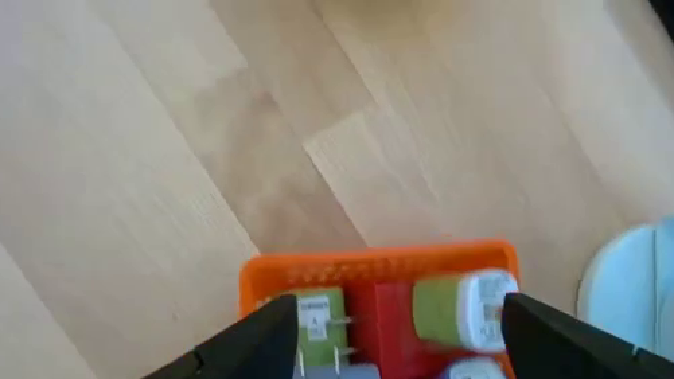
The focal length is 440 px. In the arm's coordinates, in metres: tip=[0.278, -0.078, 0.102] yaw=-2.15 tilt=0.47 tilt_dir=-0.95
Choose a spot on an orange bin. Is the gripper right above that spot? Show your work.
Orange bin: pixel (275, 274)
Where the gripper would land: (355, 296)
Offset right in the image: about -0.034 m
Offset up in the image: about 0.009 m
Image right, in the arm's axes = (cos(yaw), sin(yaw)) = (cos(-2.15), sin(-2.15)) = (-0.547, -0.837)
Image up, in the arm's axes = (-sin(yaw), cos(yaw)) = (0.837, -0.547)
Move = offset right * image right + offset up * image up = -0.034 * (-0.547, -0.837) + 0.009 * (0.837, -0.547) = (0.026, 0.024) m
Goal = tip + move = (0.278, -0.078) + (0.026, 0.024) = (0.304, -0.054) m
Length of the move = sqrt(0.026^2 + 0.024^2) = 0.035 m
Lined up (within 0.02 m)? 0.035 >= 0.02, so no
